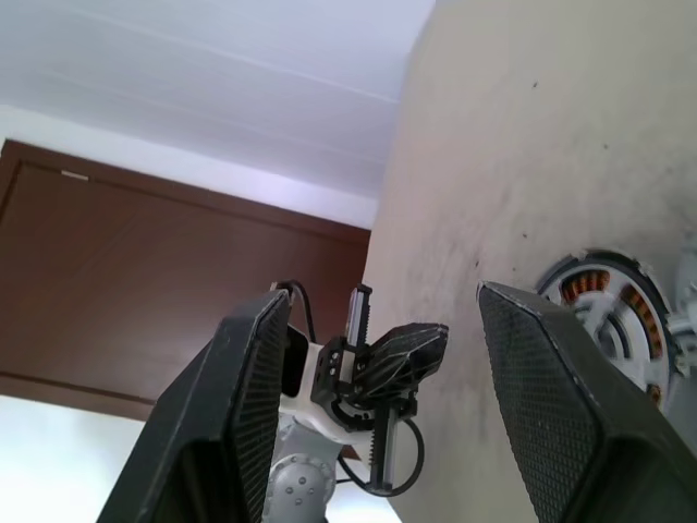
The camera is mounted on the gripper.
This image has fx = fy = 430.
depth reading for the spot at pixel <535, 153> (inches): 11.3
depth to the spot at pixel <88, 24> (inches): 35.6
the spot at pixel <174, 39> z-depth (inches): 36.5
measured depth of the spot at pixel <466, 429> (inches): 11.9
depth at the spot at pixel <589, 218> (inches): 8.5
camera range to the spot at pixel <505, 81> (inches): 14.0
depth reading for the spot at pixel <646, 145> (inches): 7.5
